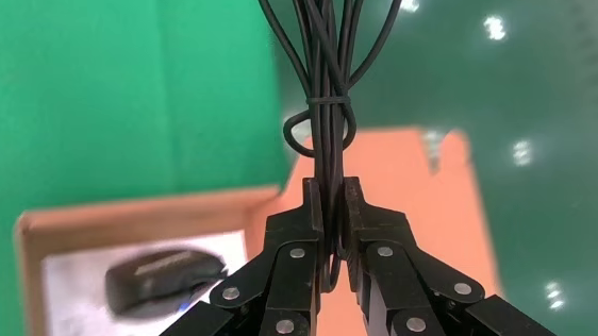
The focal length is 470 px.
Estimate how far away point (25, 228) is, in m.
0.28
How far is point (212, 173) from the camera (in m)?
0.39
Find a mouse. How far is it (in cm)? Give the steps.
Pixel: (163, 274)
Edges: (105, 292), (221, 260)
Size in pixels = √((221 − 105)² + (292 − 260)²) = 120 px
True size ≈ 8.5 cm
Distance from the camera = focal length × true size ÷ size in pixels = 470 × 8.5 ÷ 120 = 33.3 cm
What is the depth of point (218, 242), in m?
0.37
